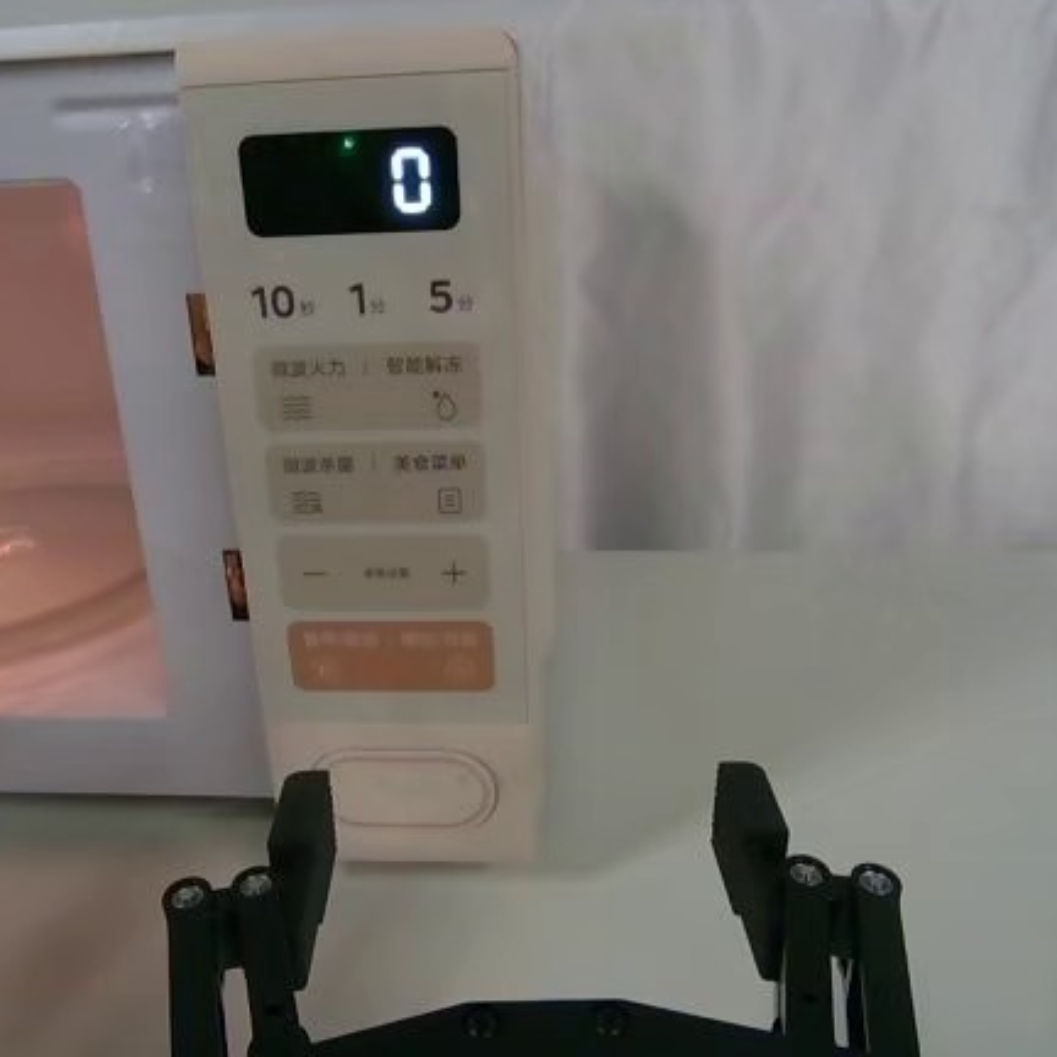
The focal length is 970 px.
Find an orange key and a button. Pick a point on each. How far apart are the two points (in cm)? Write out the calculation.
Orange key: pixel (395, 654), depth ≈ 27.5 cm
Button: pixel (404, 789), depth ≈ 29.2 cm
Difference in the image plane ≈ 4.4 cm
Depth difference = 29.2 − 27.5 = 1.7 cm
Distance = √(difference in the image plane² + depth difference²) = √(4.4² + 1.7²) = 4.7 cm
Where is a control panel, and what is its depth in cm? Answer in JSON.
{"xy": [363, 495], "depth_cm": 25.9}
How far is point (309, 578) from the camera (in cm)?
26.9
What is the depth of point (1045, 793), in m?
0.341
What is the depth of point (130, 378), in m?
0.253
